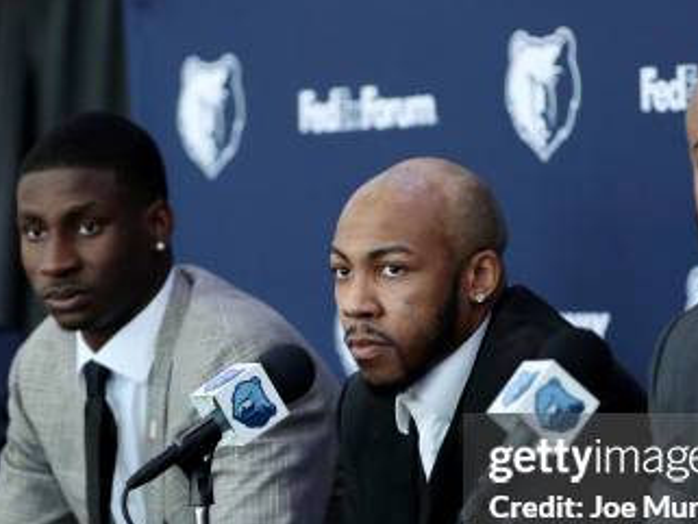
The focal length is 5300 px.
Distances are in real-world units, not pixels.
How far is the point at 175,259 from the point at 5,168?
3.02 m

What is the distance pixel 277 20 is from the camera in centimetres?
981

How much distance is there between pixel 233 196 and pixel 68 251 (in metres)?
1.39

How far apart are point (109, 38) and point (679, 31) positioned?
458cm

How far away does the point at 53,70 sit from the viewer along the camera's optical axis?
43.1 feet

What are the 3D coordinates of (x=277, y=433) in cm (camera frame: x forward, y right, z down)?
(832, -11, 27)

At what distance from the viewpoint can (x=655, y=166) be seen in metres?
8.53

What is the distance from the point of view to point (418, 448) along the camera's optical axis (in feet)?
25.9

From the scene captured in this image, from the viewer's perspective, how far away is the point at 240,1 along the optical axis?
9.95 meters

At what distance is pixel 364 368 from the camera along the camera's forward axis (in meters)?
7.96

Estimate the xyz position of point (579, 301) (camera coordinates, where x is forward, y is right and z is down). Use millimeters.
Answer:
(8742, 380, 65)

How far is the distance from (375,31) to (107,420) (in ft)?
3.91

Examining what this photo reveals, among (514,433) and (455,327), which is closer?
(514,433)

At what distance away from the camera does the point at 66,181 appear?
28.4 feet

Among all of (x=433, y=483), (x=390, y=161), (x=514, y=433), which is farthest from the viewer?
(x=390, y=161)

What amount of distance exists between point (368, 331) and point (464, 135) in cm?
125

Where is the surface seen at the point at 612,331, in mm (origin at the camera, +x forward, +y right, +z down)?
(8656, 430, 114)

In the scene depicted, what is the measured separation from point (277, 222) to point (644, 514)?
2.62 m

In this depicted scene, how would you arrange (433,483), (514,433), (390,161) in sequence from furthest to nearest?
(390,161), (433,483), (514,433)

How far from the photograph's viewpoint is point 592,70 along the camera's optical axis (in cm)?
875

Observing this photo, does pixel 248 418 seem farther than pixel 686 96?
No

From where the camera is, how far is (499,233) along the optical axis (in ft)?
26.8

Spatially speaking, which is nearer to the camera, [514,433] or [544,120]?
[514,433]
